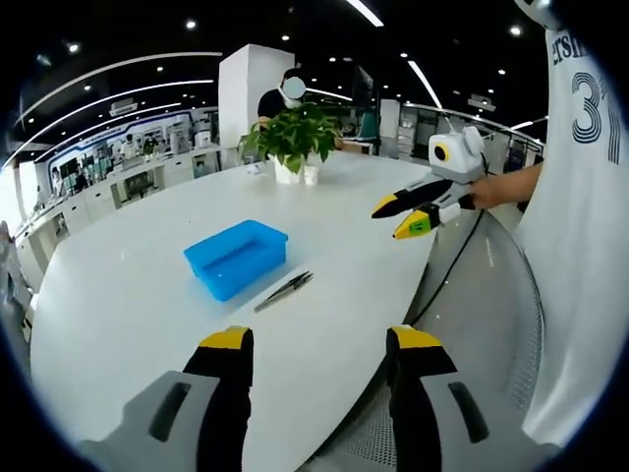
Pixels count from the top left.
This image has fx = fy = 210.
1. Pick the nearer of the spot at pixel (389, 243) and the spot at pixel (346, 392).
The spot at pixel (346, 392)
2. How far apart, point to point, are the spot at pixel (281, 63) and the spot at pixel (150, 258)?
3.74 meters
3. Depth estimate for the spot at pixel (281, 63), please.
2.57 meters
